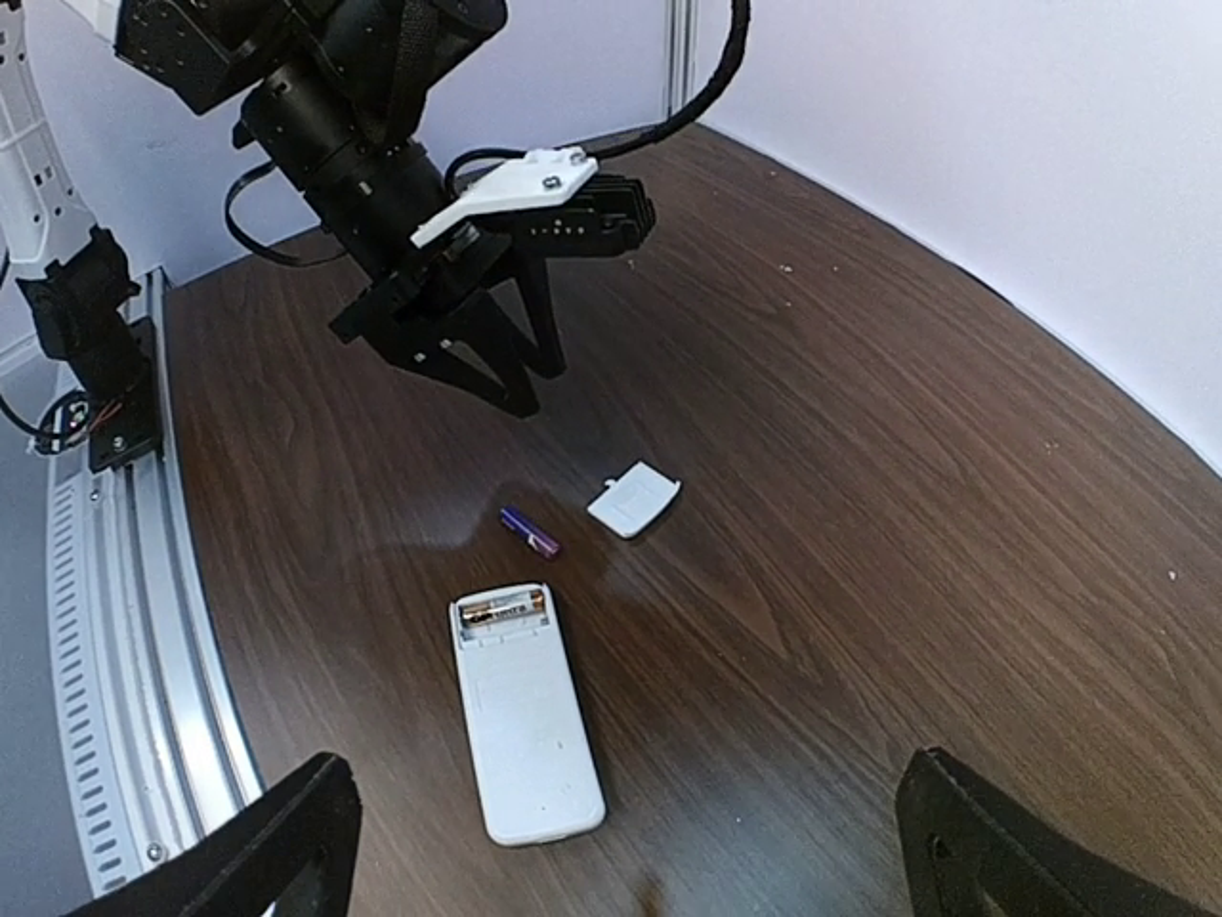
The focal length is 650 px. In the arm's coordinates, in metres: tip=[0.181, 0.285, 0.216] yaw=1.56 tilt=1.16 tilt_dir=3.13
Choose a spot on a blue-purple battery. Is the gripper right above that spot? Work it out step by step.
Blue-purple battery: pixel (545, 545)
Going straight down, the gripper lands at: (628, 891)
Error right in the picture ≈ -0.046 m
Error up in the picture ≈ 0.187 m
Picture right, in the arm's axes = (cos(yaw), sin(yaw)) = (cos(1.56), sin(1.56)) = (0.011, 1.000)
Picture up, in the arm's axes = (-sin(yaw), cos(yaw)) = (-1.000, 0.011)
Move = error right × picture right + error up × picture up = -0.046 × (0.011, 1.000) + 0.187 × (-1.000, 0.011) = (-0.188, -0.044) m
Target = tip + move = (0.181, 0.285) + (-0.188, -0.044) = (-0.007, 0.241) m
Distance to move = √((-0.188)² + (-0.044)²) = 0.193 m
Lined up (within 0.02 m)? 0.193 ≥ 0.02, so no
